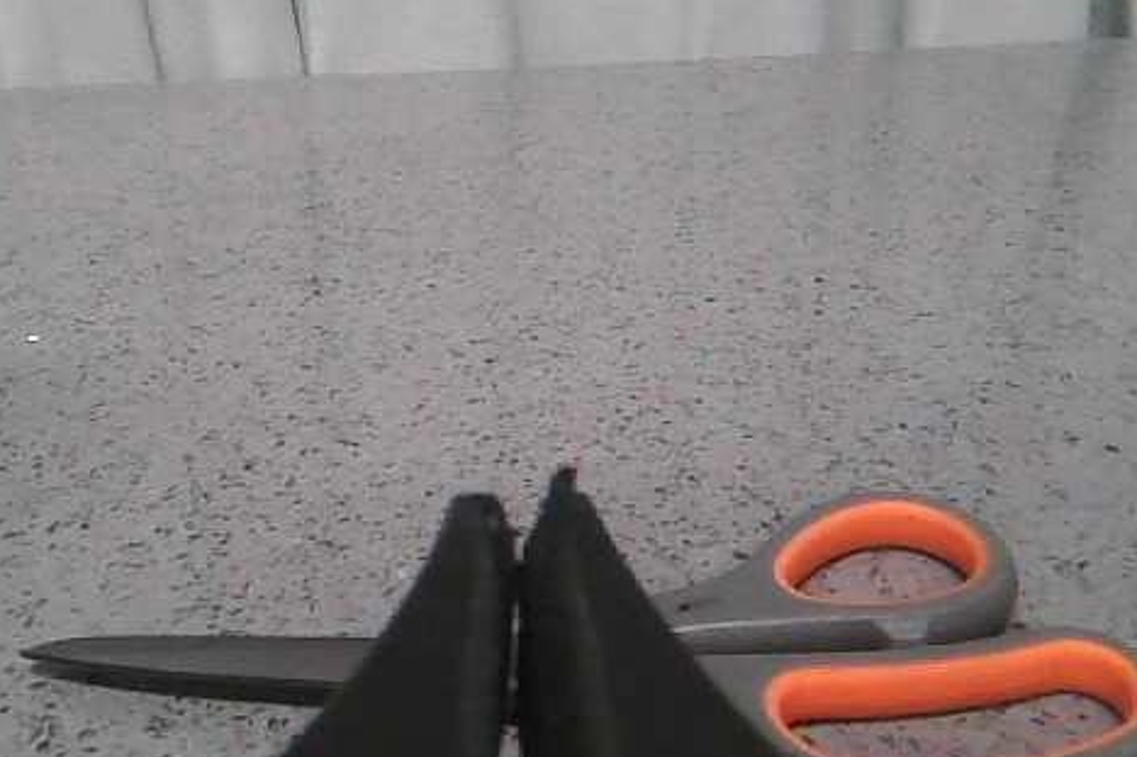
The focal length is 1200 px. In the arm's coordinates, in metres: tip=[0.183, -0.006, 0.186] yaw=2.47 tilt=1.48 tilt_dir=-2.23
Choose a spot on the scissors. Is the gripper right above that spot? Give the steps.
Scissors: at (885, 651)
Going straight down, the gripper lands: below the image
Gap right in the image ≈ 0.062 m
Gap up in the image ≈ 0.068 m
Image right, in the arm's axes = (cos(yaw), sin(yaw)) = (cos(2.47), sin(2.47)) = (-0.783, 0.622)
Image up, in the arm's axes = (-sin(yaw), cos(yaw)) = (-0.622, -0.783)
Move = gap right × image right + gap up × image up = 0.062 × (-0.783, 0.622) + 0.068 × (-0.622, -0.783) = (-0.091, -0.015) m
New position = tip + move = (0.183, -0.006) + (-0.091, -0.015) = (0.092, -0.021) m
Distance to move = √((-0.091)² + (-0.015)²) = 0.092 m
Lined up (within 0.02 m)? 0.092 ≥ 0.02, so no
